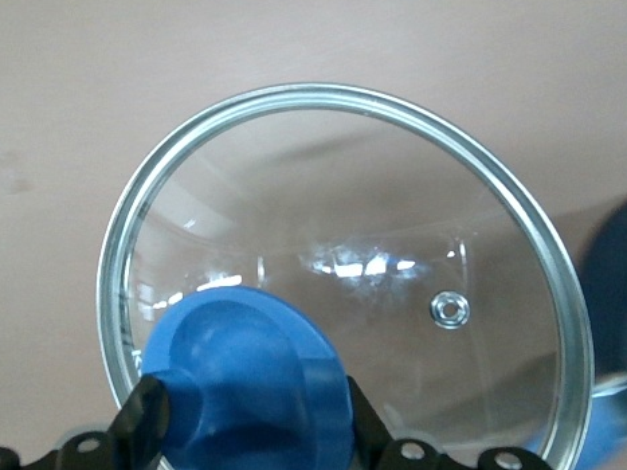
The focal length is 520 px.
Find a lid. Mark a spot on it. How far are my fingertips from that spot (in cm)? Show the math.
Where the fingertips would meet: at (250, 397), depth ≈ 16.4 cm
Lid: at (340, 200), depth ≈ 34.6 cm
Ahead = object depth - fingertip depth = 34.6 - 16.4 = 18.2 cm
Right of the fingertips ≈ 4.8 cm
Down from the fingertips ≈ -6.2 cm
Total distance = √(ahead² + right² + down²) = √(18.2² + 4.8² + (-6.2)²) = 19.8 cm
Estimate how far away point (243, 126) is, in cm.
33.4
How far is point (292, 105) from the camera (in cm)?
19.2
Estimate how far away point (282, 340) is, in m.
0.143
